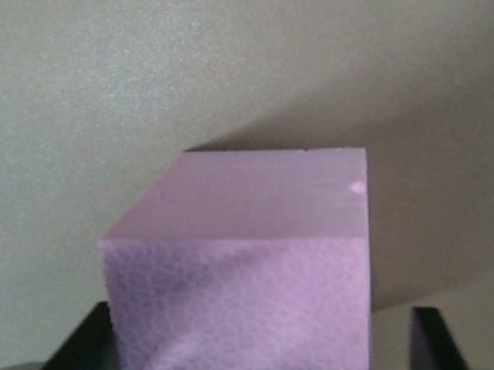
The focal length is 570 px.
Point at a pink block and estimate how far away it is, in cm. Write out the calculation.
Position in the image: (248, 283)
Edges: (110, 310), (368, 306)
Apparent span = √((368 - 110)² + (310 - 306)²) = 258 px
Physical span ≈ 5.8 cm
Depth = focal length × physical span / apparent span = 570 × 5.8 / 258 = 12.8 cm
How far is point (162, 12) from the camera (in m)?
0.172
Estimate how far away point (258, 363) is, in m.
0.127
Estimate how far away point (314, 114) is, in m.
0.176
